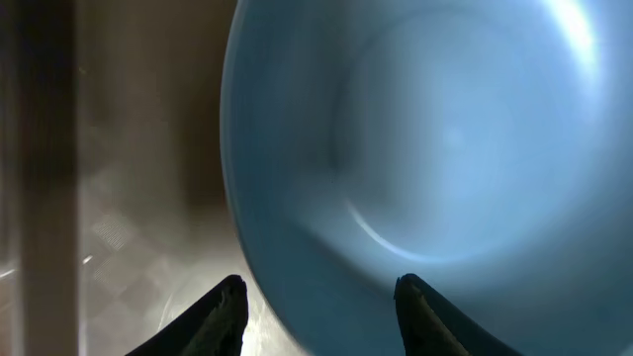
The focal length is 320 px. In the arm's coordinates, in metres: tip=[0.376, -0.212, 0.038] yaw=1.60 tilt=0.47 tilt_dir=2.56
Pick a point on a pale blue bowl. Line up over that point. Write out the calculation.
Pale blue bowl: at (427, 115)
Going straight down, the gripper lands at: (302, 271)
Gap right in the picture ≈ 0.059 m
Gap up in the picture ≈ 0.058 m
Picture right, in the arm's axes = (cos(yaw), sin(yaw)) = (cos(1.60), sin(1.60)) = (-0.029, 1.000)
Picture up, in the arm's axes = (-sin(yaw), cos(yaw)) = (-1.000, -0.029)
Move = gap right × picture right + gap up × picture up = 0.059 × (-0.029, 1.000) + 0.058 × (-1.000, -0.029) = (-0.060, 0.057) m
New position = tip + move = (0.376, -0.212) + (-0.060, 0.057) = (0.316, -0.155) m
Length of the move = √((-0.060)² + 0.057²) = 0.083 m
Lined up already (within 0.02 m)? 0.083 ≥ 0.02, so no
